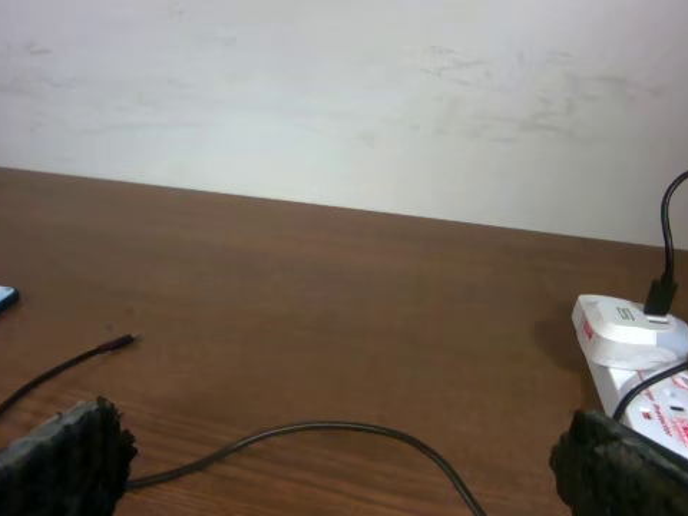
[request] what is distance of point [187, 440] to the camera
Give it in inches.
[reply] About 11.7 inches
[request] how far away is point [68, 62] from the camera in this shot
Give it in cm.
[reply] About 61.4 centimeters
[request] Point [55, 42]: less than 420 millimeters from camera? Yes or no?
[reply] No
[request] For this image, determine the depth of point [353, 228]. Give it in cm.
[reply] About 58.5 centimeters
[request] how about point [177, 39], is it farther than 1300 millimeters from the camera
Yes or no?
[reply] No
